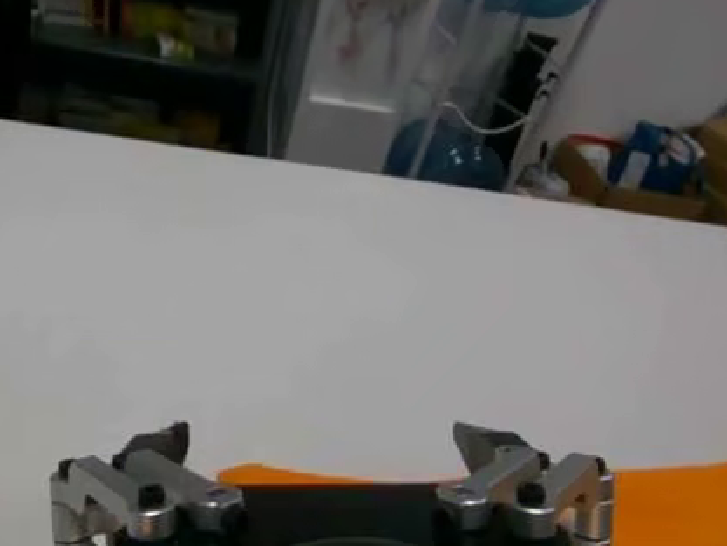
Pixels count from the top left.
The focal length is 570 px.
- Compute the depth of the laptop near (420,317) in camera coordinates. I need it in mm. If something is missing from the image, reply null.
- null
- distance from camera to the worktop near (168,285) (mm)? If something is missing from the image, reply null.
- 304 mm.
